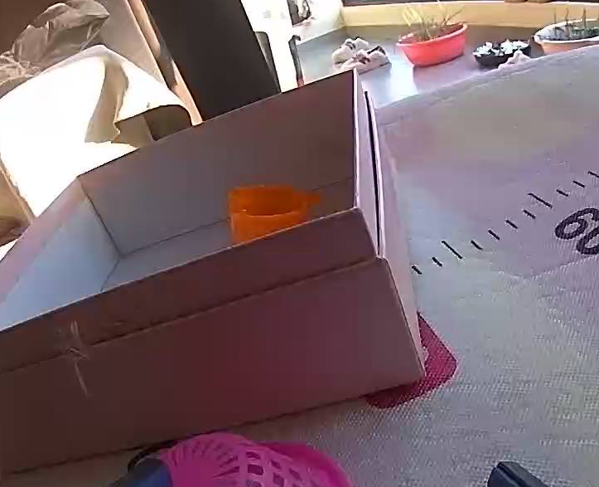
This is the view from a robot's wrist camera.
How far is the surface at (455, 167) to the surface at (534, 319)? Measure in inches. 5.7 inches
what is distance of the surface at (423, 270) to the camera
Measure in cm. 26.7 centimetres
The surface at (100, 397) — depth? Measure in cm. 21.8 centimetres
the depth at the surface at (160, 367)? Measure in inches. 8.2 inches
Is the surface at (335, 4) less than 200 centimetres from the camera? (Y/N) N
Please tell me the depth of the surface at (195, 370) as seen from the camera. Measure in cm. 20.7 centimetres
